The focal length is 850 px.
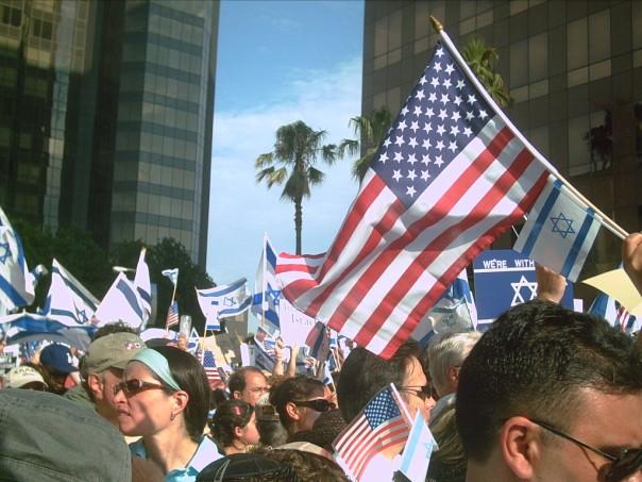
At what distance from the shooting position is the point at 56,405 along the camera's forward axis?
58.5 inches

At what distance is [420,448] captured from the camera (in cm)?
285

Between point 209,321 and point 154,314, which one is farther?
point 154,314

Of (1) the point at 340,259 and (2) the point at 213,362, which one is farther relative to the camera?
(2) the point at 213,362

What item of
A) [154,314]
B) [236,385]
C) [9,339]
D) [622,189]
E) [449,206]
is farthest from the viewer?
[154,314]

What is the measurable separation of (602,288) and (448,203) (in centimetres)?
124

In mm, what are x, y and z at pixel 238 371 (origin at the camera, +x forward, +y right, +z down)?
(6930, -673, 1068)

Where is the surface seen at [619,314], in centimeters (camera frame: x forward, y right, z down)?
(874, 307, 76)

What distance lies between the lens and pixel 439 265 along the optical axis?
4543 mm

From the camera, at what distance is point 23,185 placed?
73.1 meters

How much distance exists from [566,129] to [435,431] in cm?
2900

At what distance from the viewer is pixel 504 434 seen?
1.66 meters

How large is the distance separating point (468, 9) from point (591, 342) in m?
36.4

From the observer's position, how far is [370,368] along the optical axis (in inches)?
157

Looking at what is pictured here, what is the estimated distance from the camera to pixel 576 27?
102 feet

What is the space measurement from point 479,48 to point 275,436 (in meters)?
20.2

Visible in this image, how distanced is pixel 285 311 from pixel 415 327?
27.1 feet

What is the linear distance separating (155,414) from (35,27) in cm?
8130

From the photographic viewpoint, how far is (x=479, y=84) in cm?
451

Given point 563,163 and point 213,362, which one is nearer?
point 213,362

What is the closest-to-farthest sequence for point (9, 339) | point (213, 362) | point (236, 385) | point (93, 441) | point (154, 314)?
1. point (93, 441)
2. point (236, 385)
3. point (213, 362)
4. point (9, 339)
5. point (154, 314)

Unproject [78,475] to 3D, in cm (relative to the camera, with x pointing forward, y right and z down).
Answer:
(144, -41, 40)

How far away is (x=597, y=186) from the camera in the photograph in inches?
1141
